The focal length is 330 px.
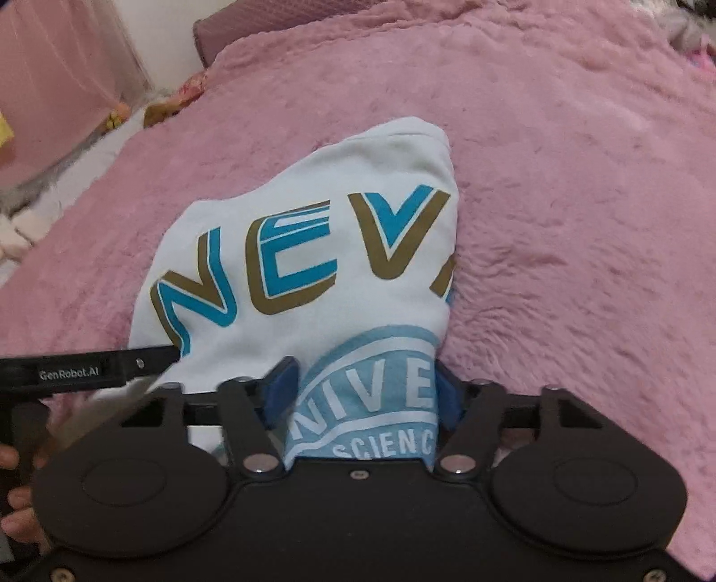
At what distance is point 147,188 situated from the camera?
475 millimetres

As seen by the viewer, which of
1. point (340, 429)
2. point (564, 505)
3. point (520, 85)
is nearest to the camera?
point (564, 505)

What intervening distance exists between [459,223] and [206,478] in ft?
0.574

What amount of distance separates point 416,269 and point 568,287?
7.5cm

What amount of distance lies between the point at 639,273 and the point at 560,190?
0.262ft

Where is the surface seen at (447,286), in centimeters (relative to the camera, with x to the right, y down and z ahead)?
(3.9, -0.2, 14.4)

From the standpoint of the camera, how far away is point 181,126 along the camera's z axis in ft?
2.684

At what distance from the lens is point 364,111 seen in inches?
14.25

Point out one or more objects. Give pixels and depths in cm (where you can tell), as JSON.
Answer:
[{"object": "shirt", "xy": [358, 170]}, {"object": "purple pillow", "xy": [233, 27], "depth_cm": 149.0}]

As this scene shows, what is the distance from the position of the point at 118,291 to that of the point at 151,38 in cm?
201.9

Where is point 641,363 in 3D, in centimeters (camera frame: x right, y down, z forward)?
(11.7, 3.0, 9.8)

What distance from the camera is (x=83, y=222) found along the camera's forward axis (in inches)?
21.64

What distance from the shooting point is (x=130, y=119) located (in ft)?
4.039

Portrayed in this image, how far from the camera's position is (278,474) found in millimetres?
56

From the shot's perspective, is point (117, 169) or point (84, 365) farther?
point (117, 169)

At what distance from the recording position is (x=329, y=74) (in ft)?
1.919

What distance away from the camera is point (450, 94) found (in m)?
0.333

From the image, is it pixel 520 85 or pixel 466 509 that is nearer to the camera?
pixel 466 509
